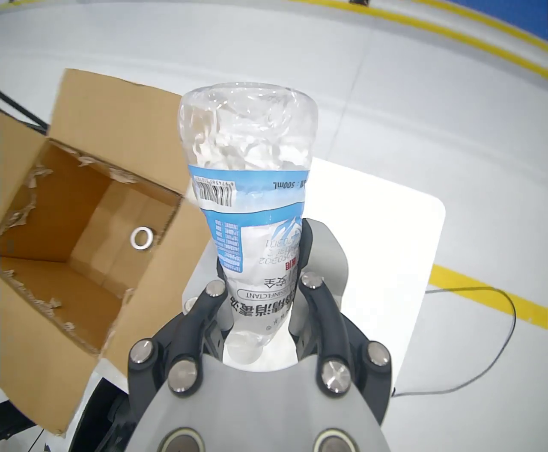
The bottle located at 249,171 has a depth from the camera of 0.075m.
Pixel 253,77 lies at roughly 1.284m from the camera.
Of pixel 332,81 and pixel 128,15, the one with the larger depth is pixel 128,15.
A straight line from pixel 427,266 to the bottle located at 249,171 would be 0.434m long.
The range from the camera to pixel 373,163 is 1.091m.
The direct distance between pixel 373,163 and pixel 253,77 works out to 0.925m.
